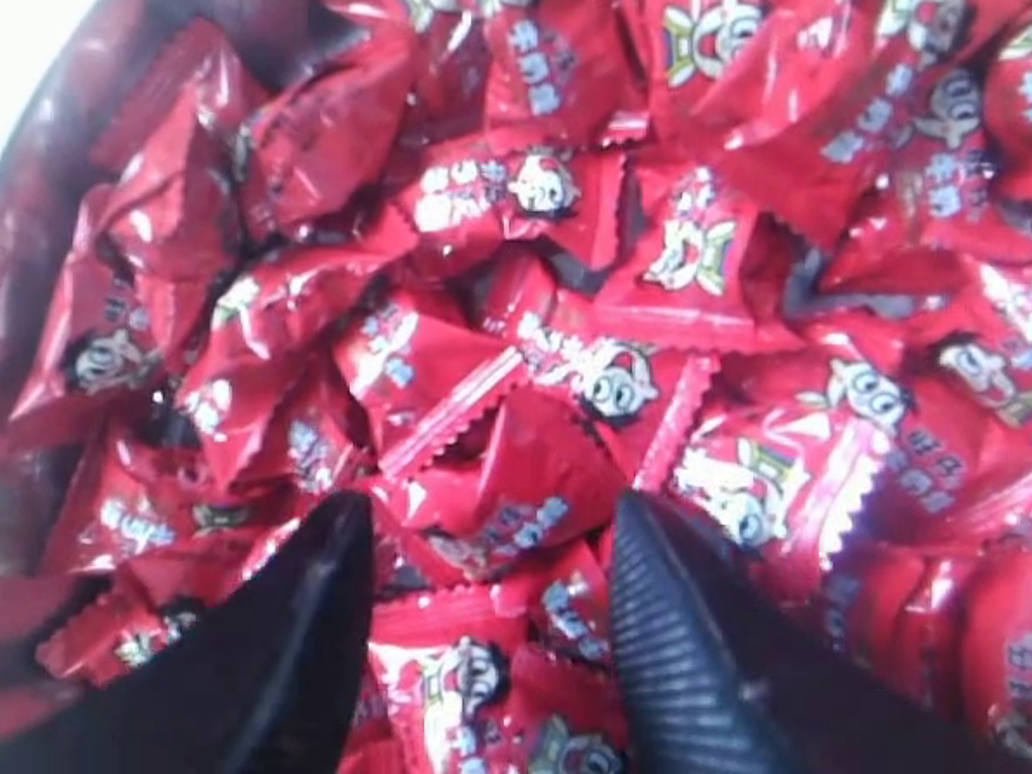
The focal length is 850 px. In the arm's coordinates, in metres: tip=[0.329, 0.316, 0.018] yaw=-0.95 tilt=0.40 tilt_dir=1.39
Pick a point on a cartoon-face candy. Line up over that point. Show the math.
Cartoon-face candy: at (705, 42)
Where the gripper would land: (513, 525)
Error right in the image ≈ 0.025 m
Error up in the image ≈ 0.072 m
Image right, in the arm's axes = (cos(yaw), sin(yaw)) = (cos(-0.95), sin(-0.95)) = (0.582, -0.813)
Image up, in the arm's axes = (-sin(yaw), cos(yaw)) = (0.813, 0.582)
Move = error right × image right + error up × image up = 0.025 × (0.582, -0.813) + 0.072 × (0.813, 0.582) = (0.073, 0.022) m
New position = tip + move = (0.329, 0.316) + (0.073, 0.022) = (0.402, 0.338) m
Length of the move = √(0.073² + 0.022²) = 0.076 m
Lined up already (within 0.02 m)? 0.076 ≥ 0.02, so no
